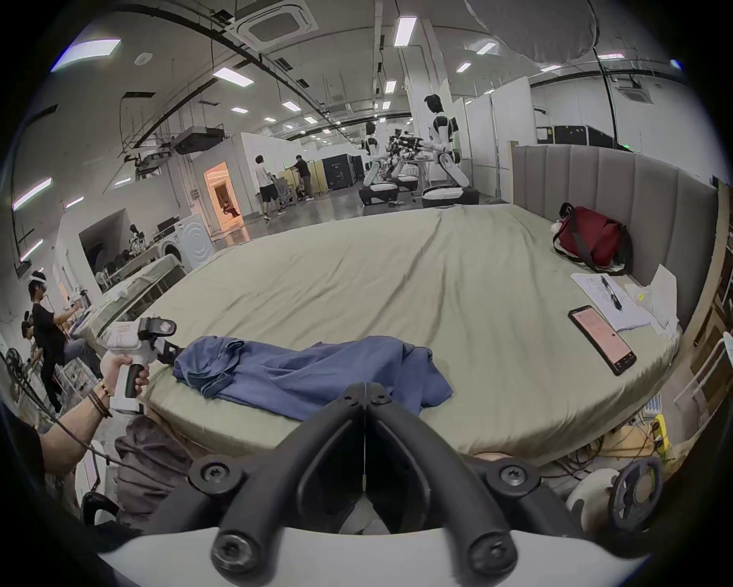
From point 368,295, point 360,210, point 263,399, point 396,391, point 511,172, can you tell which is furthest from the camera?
point 360,210

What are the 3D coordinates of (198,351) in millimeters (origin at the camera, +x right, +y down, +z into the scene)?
(-341, 117, 343)

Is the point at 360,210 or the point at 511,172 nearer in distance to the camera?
the point at 511,172

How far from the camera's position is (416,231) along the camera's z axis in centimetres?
78.2

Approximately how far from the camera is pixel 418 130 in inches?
179.62

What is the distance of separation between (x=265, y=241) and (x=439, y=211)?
96.9 cm

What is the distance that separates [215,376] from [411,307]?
1.250ft

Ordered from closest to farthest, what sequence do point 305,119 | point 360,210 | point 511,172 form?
point 511,172
point 360,210
point 305,119

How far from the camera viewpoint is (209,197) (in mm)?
5896

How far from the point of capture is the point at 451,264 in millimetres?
526

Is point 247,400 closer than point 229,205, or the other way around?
point 247,400

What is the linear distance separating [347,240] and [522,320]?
0.67 m

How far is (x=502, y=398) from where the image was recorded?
22.2cm

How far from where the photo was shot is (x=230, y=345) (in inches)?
13.45

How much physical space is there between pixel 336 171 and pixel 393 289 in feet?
25.54

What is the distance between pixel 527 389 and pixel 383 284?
36.7 centimetres

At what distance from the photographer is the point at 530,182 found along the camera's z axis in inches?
30.25

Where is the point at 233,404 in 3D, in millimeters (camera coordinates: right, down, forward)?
(-208, 172, 270)

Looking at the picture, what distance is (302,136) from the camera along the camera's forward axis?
6.19 m

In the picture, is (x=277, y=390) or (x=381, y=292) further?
(x=381, y=292)

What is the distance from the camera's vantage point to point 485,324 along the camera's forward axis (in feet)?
1.10

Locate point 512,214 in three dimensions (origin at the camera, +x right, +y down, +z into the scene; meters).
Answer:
(0.681, -0.372, 0.820)

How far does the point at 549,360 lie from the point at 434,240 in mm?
526
